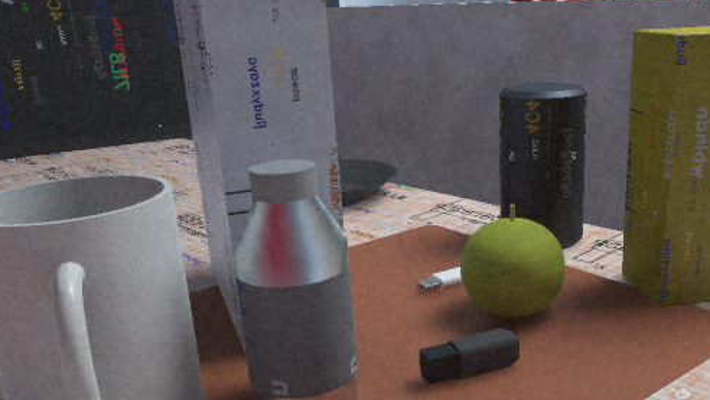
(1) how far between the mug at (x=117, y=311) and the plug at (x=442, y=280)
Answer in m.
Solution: approx. 0.235 m
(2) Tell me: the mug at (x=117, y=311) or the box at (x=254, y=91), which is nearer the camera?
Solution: the mug
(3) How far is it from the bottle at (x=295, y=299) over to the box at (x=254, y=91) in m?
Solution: approx. 0.118 m
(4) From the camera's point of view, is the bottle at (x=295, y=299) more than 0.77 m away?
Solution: no
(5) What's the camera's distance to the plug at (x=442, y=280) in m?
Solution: approx. 0.487 m
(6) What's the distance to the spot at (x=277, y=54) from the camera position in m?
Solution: approx. 0.385 m
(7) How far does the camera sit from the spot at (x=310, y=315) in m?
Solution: approx. 0.331 m
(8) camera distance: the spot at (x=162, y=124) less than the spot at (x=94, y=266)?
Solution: no
